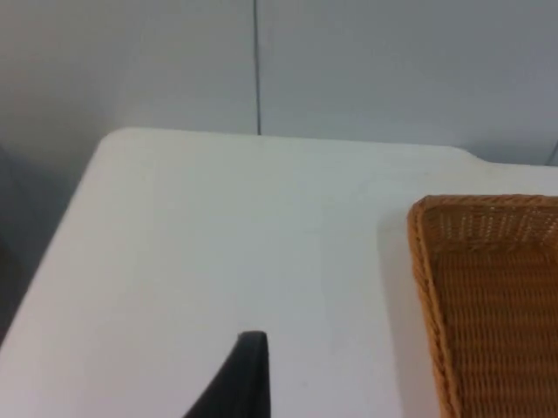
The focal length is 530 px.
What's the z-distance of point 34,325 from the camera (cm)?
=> 54.5 centimetres
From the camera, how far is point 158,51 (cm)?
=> 66.2 centimetres
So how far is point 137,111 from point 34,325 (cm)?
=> 32.3 centimetres
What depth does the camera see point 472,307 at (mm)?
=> 564 millimetres
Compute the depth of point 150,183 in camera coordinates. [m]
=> 0.685 metres
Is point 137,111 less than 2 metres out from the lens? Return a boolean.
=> true
